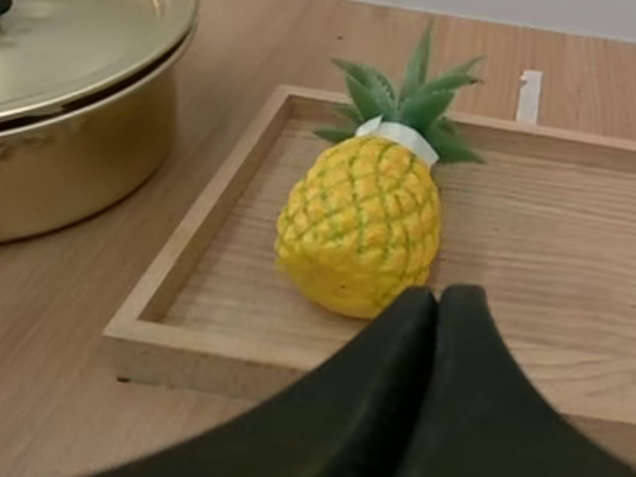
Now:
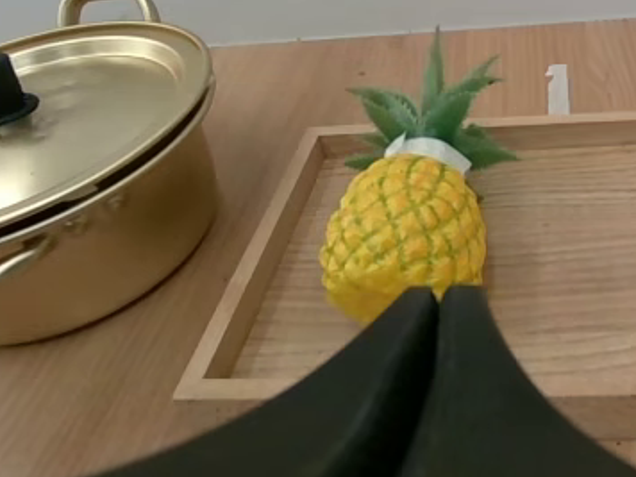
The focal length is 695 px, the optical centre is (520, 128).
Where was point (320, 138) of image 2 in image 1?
[290, 97]
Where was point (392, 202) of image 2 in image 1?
[360, 185]
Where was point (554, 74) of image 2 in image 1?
[529, 79]
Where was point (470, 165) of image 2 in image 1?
[437, 159]
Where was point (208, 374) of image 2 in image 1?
[142, 315]
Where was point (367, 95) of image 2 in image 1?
[350, 70]
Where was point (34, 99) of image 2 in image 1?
[7, 0]
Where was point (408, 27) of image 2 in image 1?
[393, 1]
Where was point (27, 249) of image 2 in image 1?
out of view
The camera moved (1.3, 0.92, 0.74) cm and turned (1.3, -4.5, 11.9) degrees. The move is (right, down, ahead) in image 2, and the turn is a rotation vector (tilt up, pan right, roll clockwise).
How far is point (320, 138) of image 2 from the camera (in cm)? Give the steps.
Match in image 1: (290, 97)
Lens distortion: small
With the camera's turn undone = (290, 97) rotated by (-1.3, 4.5, -11.9) degrees = (349, 155)
Parallax in x = 349 - 320 = 29 px
Pixels from centre = 349 - 520 = -171 px
Depth = (focal length * move right - pixels from centre * move ahead) / parallax = (695 * 1.3 - (-171) * 0.74) / 29 = (903.5 - (-126.54)) / 29 = 1030.04 / 29 = 35.5 cm
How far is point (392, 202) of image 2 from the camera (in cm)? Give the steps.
Match in image 1: (360, 185)
Lens distortion: small
With the camera's turn undone = (360, 185) rotated by (-1.3, 4.5, -11.9) degrees = (432, 226)
Parallax in x = 432 - 392 = 40 px
Pixels from centre = 432 - 520 = -88 px
Depth = (focal length * move right - pixels from centre * move ahead) / parallax = (695 * 1.3 - (-88) * 0.74) / 40 = (903.5 - (-65.12)) / 40 = 968.62 / 40 = 24.2 cm
